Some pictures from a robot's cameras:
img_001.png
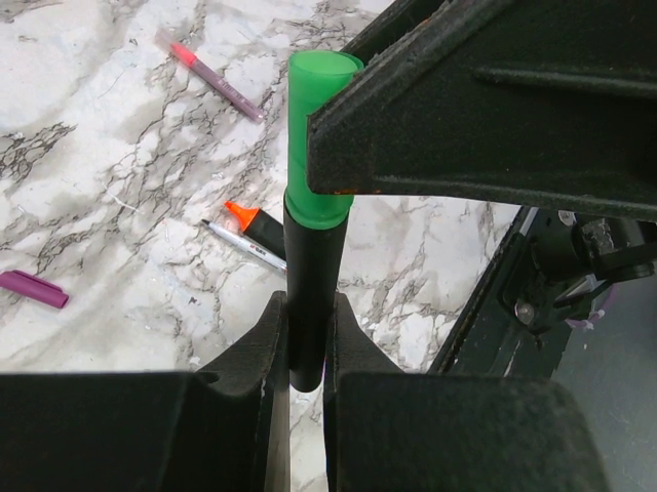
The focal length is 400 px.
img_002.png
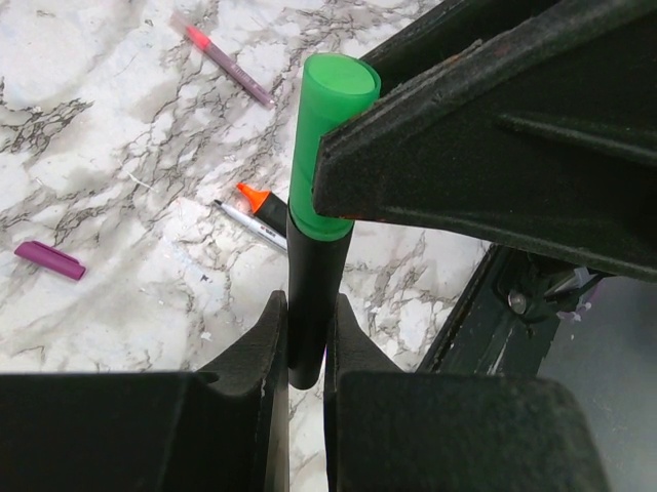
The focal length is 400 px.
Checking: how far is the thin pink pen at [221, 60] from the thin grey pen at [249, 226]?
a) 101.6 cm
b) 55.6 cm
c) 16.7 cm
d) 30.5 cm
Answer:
c) 16.7 cm
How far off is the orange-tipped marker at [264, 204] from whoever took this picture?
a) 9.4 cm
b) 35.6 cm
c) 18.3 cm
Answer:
b) 35.6 cm
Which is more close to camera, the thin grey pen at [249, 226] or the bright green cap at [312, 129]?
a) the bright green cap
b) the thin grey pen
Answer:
a) the bright green cap
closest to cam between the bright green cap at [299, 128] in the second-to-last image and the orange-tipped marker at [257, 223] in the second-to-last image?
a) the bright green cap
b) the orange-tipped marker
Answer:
a) the bright green cap
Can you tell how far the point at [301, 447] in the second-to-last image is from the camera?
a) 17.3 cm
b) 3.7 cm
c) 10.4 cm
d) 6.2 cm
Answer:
c) 10.4 cm
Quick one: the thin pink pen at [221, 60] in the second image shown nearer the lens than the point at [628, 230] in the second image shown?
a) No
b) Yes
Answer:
a) No
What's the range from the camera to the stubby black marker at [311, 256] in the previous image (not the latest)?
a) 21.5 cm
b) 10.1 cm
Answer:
b) 10.1 cm
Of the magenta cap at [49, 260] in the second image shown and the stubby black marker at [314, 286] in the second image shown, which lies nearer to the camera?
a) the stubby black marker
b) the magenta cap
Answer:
a) the stubby black marker
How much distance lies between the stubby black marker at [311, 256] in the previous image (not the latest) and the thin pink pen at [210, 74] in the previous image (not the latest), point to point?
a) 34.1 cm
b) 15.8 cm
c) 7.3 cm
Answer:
a) 34.1 cm
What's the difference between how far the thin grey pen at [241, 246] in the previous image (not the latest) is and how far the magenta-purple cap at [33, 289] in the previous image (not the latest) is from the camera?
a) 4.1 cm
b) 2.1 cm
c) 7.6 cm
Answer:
c) 7.6 cm
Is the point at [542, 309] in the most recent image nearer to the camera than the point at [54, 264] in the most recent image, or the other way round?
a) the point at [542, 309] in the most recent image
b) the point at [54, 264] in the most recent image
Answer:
b) the point at [54, 264] in the most recent image
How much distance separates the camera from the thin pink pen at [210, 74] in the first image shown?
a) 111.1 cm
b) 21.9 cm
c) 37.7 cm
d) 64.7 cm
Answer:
c) 37.7 cm
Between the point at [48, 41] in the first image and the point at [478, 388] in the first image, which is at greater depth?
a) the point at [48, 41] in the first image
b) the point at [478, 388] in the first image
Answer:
a) the point at [48, 41] in the first image
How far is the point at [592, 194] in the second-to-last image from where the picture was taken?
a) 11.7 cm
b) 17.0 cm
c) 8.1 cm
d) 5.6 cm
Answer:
c) 8.1 cm
